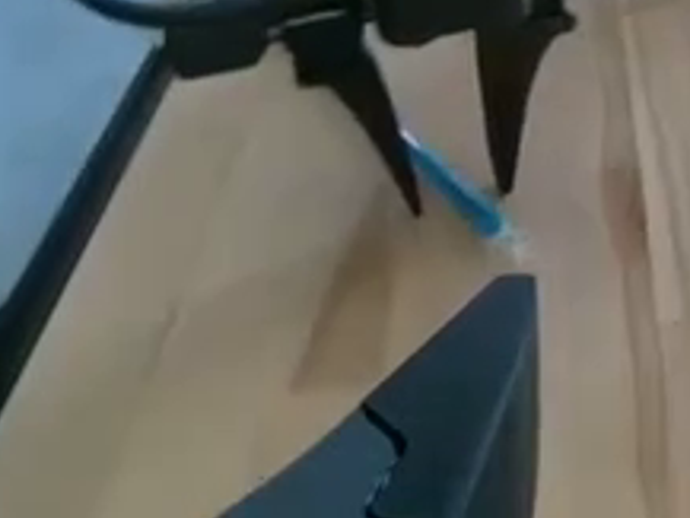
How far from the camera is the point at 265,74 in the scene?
53.0cm

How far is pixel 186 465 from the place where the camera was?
35.0cm

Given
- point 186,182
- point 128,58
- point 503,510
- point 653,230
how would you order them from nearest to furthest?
point 503,510, point 653,230, point 186,182, point 128,58

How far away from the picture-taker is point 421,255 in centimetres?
39.8

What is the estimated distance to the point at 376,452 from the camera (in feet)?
0.230

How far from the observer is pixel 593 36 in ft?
1.598

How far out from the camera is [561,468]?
311mm

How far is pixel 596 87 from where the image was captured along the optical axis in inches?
17.86

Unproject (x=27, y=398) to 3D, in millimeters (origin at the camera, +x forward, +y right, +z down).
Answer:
(391, -107, 47)

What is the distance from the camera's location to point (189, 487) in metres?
0.343

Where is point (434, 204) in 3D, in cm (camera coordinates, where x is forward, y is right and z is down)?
(41.8, 3.7, -2.2)

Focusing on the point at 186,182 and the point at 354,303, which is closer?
the point at 354,303

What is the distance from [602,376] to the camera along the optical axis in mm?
332

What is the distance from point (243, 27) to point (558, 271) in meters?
0.140

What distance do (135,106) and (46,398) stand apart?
188 millimetres

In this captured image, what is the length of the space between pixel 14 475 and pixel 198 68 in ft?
0.472

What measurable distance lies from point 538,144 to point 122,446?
0.200 metres

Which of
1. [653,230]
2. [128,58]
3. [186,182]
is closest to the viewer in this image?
[653,230]

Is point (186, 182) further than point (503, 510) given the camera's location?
Yes

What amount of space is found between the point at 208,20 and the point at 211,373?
0.121m

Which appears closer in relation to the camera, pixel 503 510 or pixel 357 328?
pixel 503 510

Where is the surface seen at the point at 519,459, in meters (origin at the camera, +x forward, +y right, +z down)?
(0.085, 0.014, 0.016)

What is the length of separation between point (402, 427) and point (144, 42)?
1.761 ft
